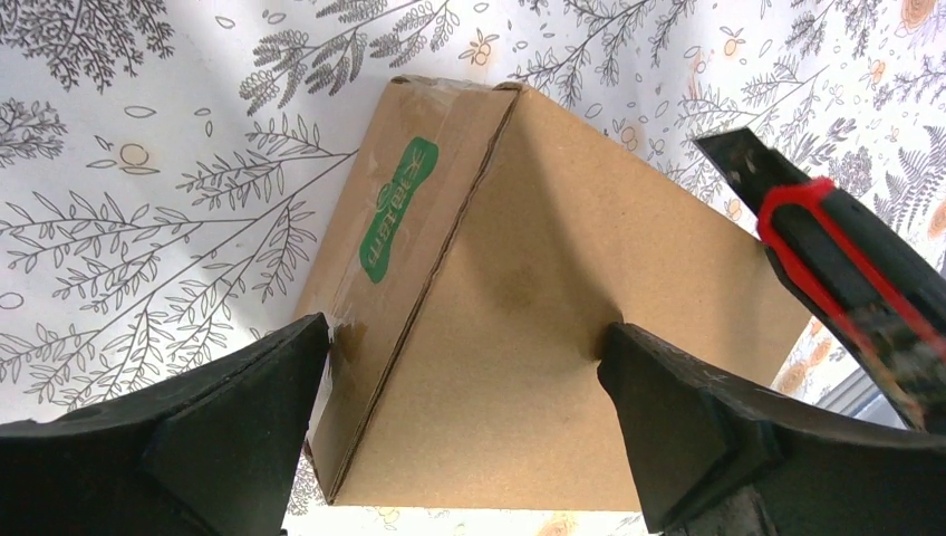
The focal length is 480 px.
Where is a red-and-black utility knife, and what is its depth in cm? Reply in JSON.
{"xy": [868, 287], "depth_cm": 14.2}
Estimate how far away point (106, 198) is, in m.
0.158
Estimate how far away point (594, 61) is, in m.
0.223
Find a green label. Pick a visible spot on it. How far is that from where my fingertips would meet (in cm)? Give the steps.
Where the fingertips would meet: at (468, 333), depth ≈ 14.9 cm
Green label: at (418, 159), depth ≈ 14.0 cm
Forward = object depth - fingertip depth = 14.0 - 14.9 = -0.9 cm
Right of the fingertips ≈ -1.4 cm
Down from the fingertips ≈ -5.2 cm
Distance = √(forward² + right² + down²) = √((-0.9)² + (-1.4)² + (-5.2)²) = 5.5 cm
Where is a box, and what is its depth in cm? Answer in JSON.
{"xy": [510, 239], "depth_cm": 12.0}
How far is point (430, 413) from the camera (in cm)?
12.5
